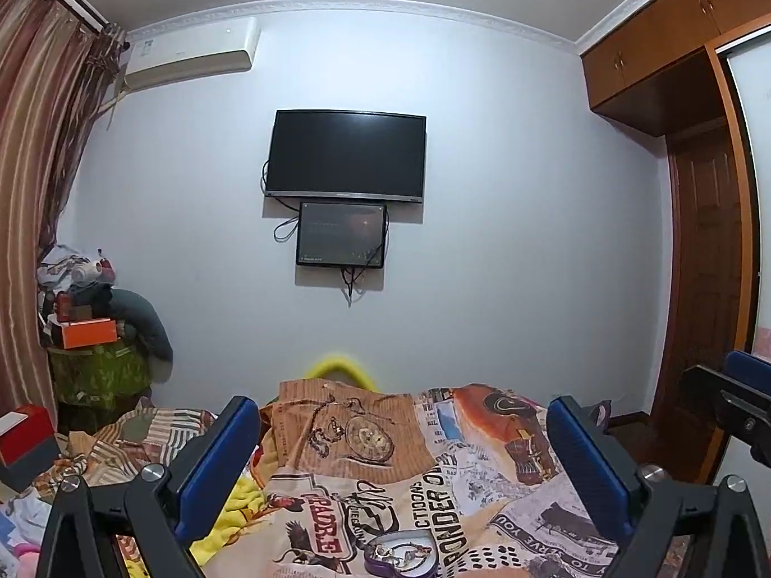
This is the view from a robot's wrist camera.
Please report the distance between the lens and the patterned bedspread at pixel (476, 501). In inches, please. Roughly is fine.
20in.
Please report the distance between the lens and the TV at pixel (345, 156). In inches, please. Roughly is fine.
58in.
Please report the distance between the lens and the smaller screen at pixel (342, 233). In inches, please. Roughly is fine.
60in.
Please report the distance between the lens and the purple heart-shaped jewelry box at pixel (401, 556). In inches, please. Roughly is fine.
15in.
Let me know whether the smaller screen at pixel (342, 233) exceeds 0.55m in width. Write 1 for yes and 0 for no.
0
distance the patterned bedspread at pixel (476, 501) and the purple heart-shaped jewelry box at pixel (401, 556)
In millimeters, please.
189mm.
